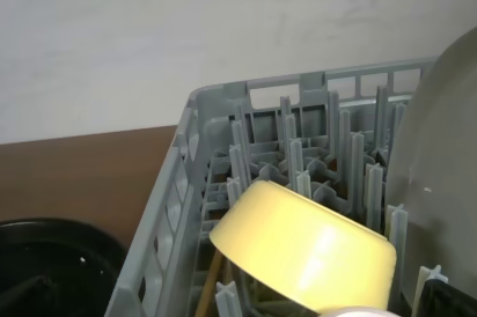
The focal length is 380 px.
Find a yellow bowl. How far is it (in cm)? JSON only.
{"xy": [314, 255], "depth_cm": 19.0}
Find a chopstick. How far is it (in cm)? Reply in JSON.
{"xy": [204, 311], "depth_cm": 28.2}
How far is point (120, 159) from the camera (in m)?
0.565
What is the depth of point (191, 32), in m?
0.574
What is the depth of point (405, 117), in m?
0.298
